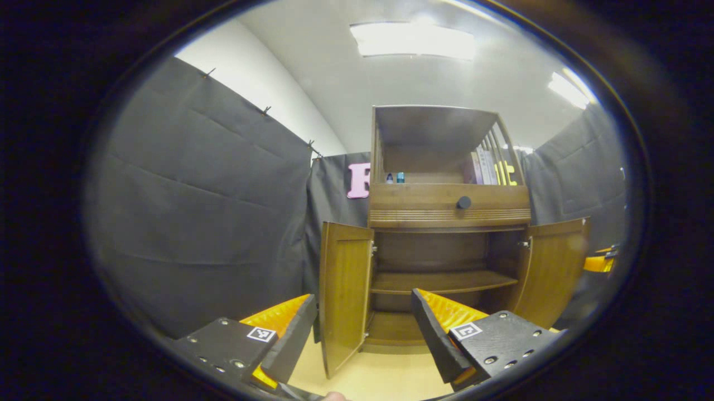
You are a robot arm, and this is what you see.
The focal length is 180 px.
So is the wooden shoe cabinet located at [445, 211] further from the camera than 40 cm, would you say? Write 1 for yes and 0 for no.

0

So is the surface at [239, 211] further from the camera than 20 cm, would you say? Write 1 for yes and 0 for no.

1

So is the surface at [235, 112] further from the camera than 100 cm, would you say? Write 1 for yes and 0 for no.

0

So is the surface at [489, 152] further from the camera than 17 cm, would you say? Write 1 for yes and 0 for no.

1

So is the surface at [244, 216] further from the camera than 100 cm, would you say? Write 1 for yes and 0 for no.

0

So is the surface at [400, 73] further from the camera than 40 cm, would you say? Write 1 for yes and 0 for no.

1

